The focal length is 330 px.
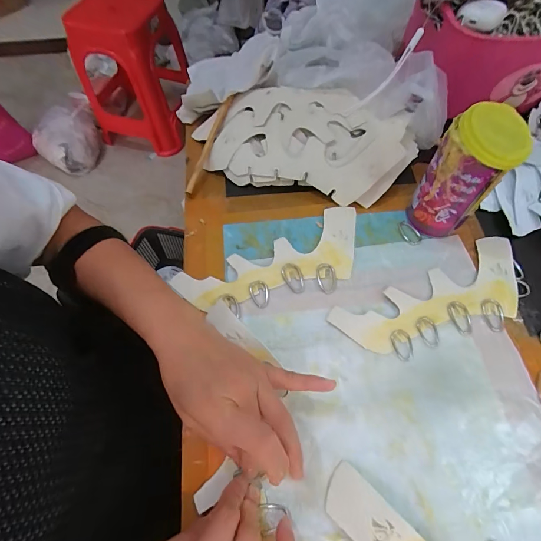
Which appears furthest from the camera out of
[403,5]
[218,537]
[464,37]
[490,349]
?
[403,5]

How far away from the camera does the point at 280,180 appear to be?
420mm

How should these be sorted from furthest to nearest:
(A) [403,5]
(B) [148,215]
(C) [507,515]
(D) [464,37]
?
(B) [148,215] > (A) [403,5] > (D) [464,37] > (C) [507,515]

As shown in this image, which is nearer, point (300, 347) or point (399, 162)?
point (300, 347)

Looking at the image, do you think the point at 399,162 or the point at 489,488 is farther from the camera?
the point at 399,162

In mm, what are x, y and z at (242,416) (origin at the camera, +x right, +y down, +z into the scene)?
(-19, 97, 221)

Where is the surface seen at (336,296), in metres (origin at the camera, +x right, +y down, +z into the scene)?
(0.070, 0.028, 0.351)

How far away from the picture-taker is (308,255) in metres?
0.375

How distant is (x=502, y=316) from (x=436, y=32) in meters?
0.358

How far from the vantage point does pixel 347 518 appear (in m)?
0.253

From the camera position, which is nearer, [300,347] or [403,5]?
[300,347]

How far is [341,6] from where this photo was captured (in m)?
0.486

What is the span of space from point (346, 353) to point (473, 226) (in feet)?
0.769

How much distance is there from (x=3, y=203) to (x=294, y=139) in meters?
0.310

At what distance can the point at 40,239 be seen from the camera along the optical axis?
29.6 centimetres

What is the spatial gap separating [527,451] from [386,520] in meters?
0.139

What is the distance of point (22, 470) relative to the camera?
217 mm

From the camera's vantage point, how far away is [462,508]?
0.262 m

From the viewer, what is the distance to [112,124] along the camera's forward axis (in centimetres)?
144.0

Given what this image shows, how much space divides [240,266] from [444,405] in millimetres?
237

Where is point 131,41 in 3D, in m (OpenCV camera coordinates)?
(-0.478, -0.785, 1.136)

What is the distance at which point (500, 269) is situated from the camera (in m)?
0.363

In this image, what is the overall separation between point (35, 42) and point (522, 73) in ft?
7.968
